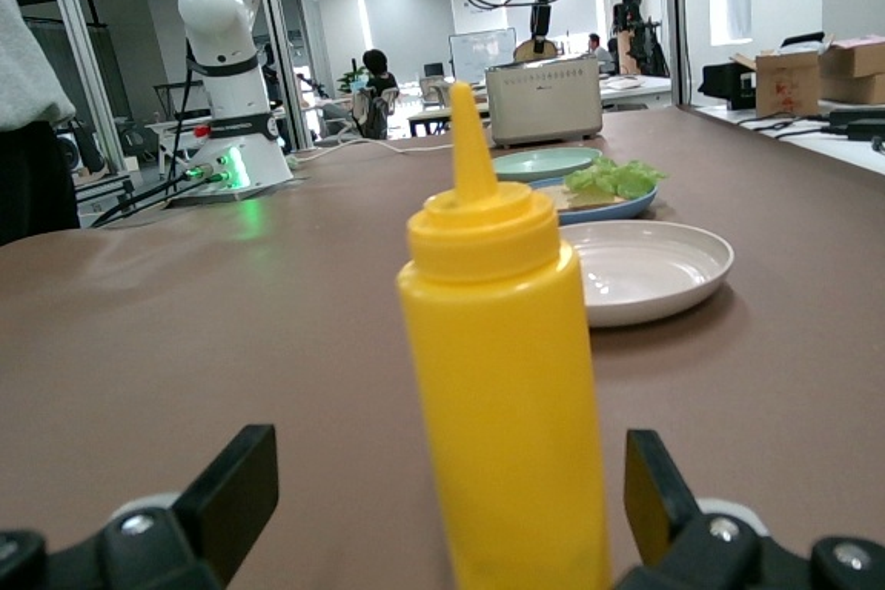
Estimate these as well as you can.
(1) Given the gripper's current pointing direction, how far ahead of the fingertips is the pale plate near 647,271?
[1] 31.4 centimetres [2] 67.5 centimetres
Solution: [1] 31.4 centimetres
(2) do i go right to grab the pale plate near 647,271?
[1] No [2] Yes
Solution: [2] Yes
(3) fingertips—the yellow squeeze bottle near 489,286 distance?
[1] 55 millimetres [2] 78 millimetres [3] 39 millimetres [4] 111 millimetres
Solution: [1] 55 millimetres
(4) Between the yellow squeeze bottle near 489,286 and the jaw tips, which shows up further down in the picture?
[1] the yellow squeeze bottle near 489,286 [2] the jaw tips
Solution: [2] the jaw tips
